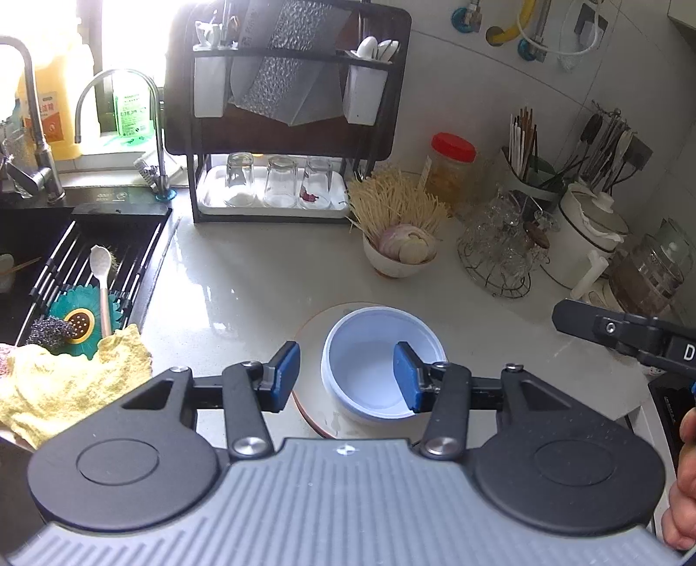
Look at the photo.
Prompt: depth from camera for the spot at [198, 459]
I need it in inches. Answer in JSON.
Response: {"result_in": 2.0}

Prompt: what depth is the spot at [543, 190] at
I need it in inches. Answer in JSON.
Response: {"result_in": 24.3}

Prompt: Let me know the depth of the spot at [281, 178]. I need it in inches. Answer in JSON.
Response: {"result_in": 22.5}

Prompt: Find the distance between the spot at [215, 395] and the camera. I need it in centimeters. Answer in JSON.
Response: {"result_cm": 9.1}

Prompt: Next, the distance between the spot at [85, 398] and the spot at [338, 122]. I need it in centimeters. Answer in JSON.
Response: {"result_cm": 53.7}

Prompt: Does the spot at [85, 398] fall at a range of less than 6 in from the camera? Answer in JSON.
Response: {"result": false}

